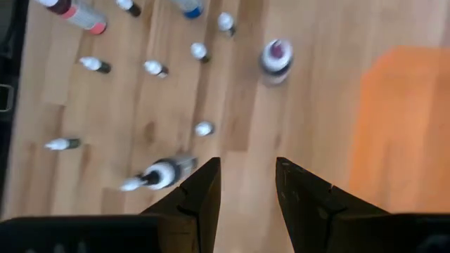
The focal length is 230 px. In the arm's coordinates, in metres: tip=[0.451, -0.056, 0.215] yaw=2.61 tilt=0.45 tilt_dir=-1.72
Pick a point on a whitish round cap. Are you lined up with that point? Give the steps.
Whitish round cap: pixel (91, 62)
Going straight down, the gripper lands at: (262, 149)
Error right in the picture ≈ -0.241 m
Error up in the picture ≈ 0.122 m
Picture right, in the arm's axes = (cos(yaw), sin(yaw)) = (cos(2.61), sin(2.61)) = (-0.862, 0.507)
Picture up, in the arm's axes = (-sin(yaw), cos(yaw)) = (-0.507, -0.862)
Move = error right × picture right + error up × picture up = -0.241 × (-0.862, 0.507) + 0.122 × (-0.507, -0.862) = (0.146, -0.227) m
Goal = tip + move = (0.451, -0.056) + (0.146, -0.227) = (0.597, -0.283) m
Length of the move = √(0.146² + (-0.227)²) = 0.270 m
Lined up (within 0.02 m)? 0.270 ≥ 0.02, so no
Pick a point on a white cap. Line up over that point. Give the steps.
White cap: pixel (226, 21)
Going straight down, the gripper lands at: (262, 149)
Error right in the picture ≈ -0.044 m
Error up in the picture ≈ 0.163 m
Picture right, in the arm's axes = (cos(yaw), sin(yaw)) = (cos(2.61), sin(2.61)) = (-0.862, 0.507)
Picture up, in the arm's axes = (-sin(yaw), cos(yaw)) = (-0.507, -0.862)
Move = error right × picture right + error up × picture up = -0.044 × (-0.862, 0.507) + 0.163 × (-0.507, -0.862) = (-0.045, -0.163) m
Goal = tip + move = (0.451, -0.056) + (-0.045, -0.163) = (0.406, -0.219) m
Length of the move = √((-0.045)² + (-0.163)²) = 0.169 m
Already lined up (within 0.02 m)? 0.169 ≥ 0.02, so no
